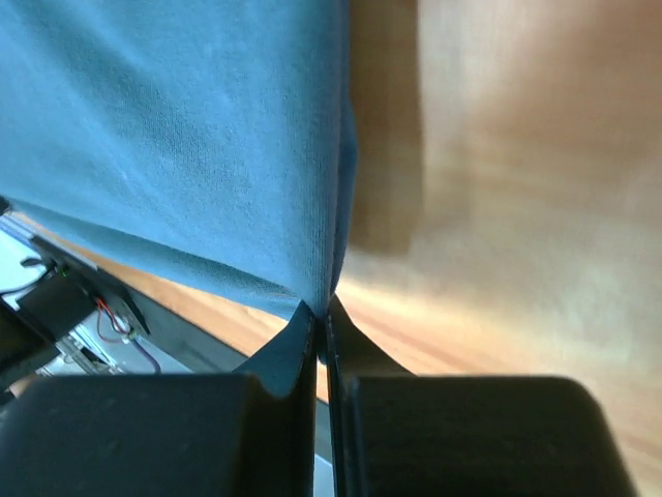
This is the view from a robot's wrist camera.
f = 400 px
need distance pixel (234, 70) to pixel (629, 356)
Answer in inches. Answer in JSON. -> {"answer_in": 6}
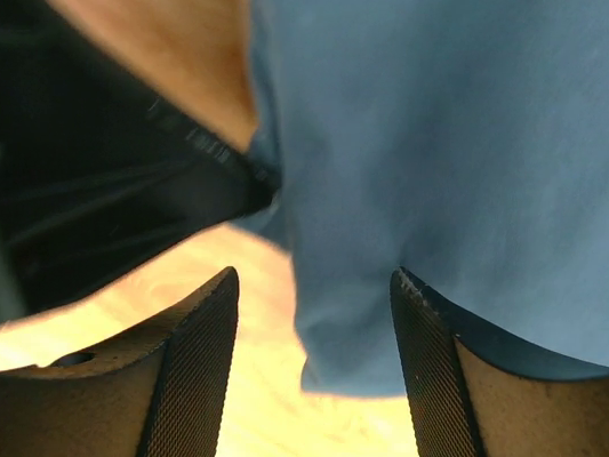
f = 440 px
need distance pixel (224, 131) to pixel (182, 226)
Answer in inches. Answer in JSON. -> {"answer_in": 2}
